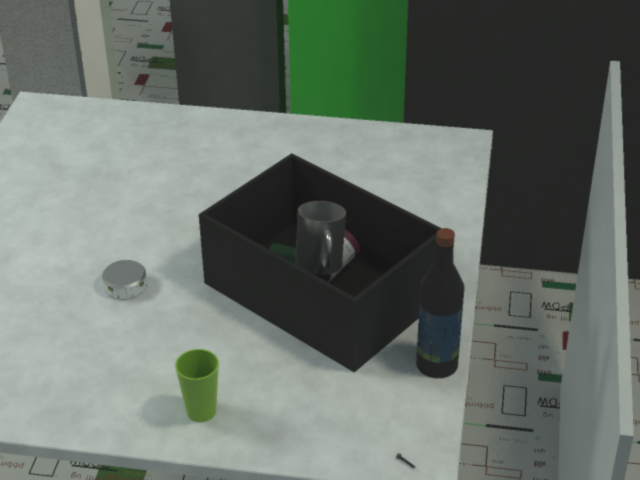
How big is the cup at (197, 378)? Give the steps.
Real size ≈ 12.5 cm
Edge pixels: (197, 349), (197, 421)
Apparent size = 421 - 349 = 72 px
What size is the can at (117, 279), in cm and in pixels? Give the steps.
Real size ≈ 8.4 cm
Edge pixels: (102, 279), (146, 279)
Apparent size = 146 - 102 = 44 px
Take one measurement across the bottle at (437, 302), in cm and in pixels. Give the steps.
Real size ≈ 7.4 cm
Edge pixels: (419, 302), (462, 304)
Apparent size = sqrt((462 - 419)^2 + (304 - 302)^2) = 43 px
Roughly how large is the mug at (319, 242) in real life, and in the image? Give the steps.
Real size ≈ 13.9 cm
Edge pixels: (318, 274), (322, 201)
Apparent size = sqrt((322 - 318)^2 + (274 - 201)^2) = 73 px
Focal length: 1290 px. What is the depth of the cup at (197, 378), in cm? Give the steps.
Depth = focal length * real size / apparent size = 1290 * 12.5 / 72 = 224.0 cm
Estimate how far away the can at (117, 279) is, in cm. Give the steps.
Depth = focal length * real size / apparent size = 1290 * 8.4 / 44 = 246.3 cm
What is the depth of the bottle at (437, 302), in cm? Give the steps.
Depth = focal length * real size / apparent size = 1290 * 7.4 / 43 = 222.0 cm
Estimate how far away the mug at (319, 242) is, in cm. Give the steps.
Depth = focal length * real size / apparent size = 1290 * 13.9 / 73 = 245.6 cm
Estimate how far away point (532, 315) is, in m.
3.629
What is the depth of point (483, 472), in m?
3.184
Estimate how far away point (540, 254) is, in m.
3.740
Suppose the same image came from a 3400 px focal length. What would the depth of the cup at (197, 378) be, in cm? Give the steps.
Depth = focal length * real size / apparent size = 3400 * 12.5 / 72 = 590.3 cm
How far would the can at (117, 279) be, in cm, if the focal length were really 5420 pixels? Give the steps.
Depth = focal length * real size / apparent size = 5420 * 8.4 / 44 = 1034.7 cm
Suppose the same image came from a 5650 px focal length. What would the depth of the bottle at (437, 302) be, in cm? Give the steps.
Depth = focal length * real size / apparent size = 5650 * 7.4 / 43 = 972.3 cm
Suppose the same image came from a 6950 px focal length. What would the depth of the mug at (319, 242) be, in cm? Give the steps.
Depth = focal length * real size / apparent size = 6950 * 13.9 / 73 = 1323.4 cm
